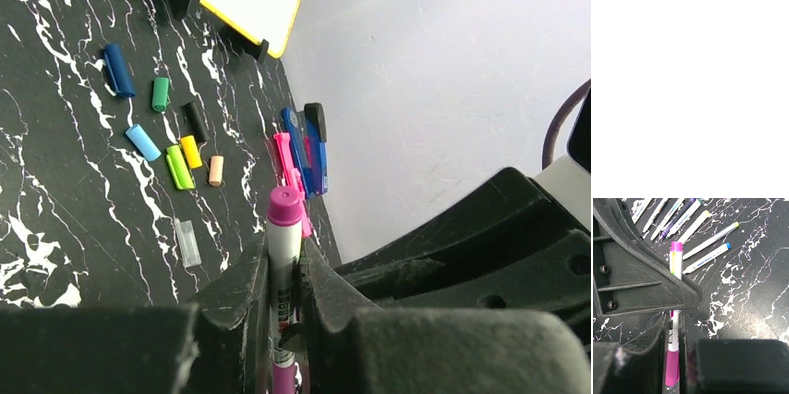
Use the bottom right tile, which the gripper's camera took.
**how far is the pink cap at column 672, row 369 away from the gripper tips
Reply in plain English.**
Distance from the claw tips to the pink cap at column 672, row 369 is estimated at 57 mm.

